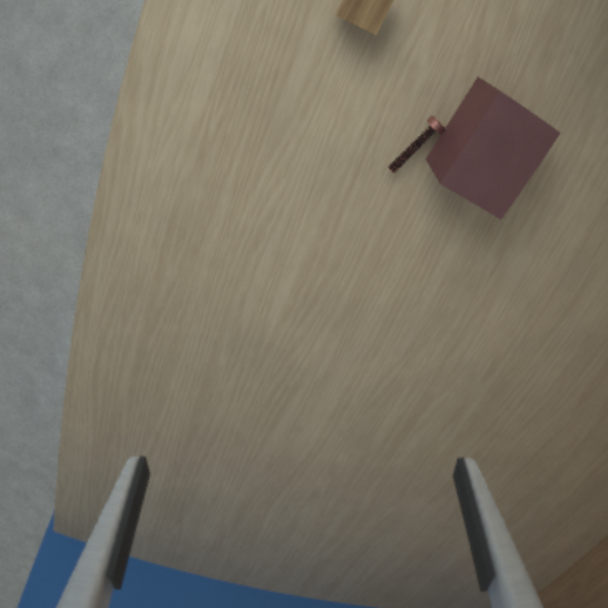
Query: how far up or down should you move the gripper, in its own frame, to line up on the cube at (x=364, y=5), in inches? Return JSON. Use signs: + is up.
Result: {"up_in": 4.2}
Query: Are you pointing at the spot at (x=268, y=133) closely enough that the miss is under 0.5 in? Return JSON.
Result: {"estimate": false}
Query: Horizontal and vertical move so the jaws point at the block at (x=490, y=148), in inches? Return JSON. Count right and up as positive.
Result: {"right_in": 5.1, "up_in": 0.6}
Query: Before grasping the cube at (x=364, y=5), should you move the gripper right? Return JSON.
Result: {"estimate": true}
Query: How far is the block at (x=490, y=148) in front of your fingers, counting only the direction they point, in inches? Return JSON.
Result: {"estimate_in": 10.0}
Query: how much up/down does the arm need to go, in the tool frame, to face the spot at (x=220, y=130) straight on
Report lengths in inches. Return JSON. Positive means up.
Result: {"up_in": 0.4}
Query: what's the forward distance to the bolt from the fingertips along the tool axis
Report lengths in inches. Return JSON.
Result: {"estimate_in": 11.8}
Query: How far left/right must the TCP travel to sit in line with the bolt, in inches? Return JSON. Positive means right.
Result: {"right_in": 3.4}
